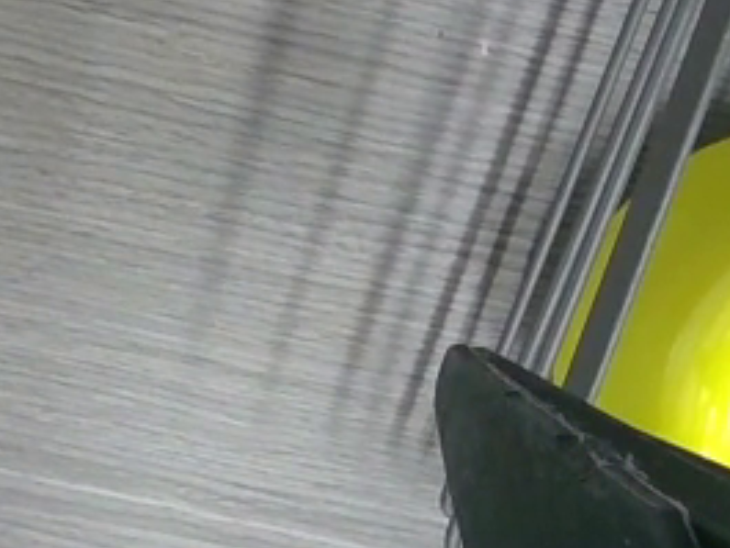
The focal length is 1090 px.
the surface at <533, 516> depth: 0.116 metres
the surface at <108, 139> depth: 0.276 metres
the surface at <439, 12> depth: 0.282 metres
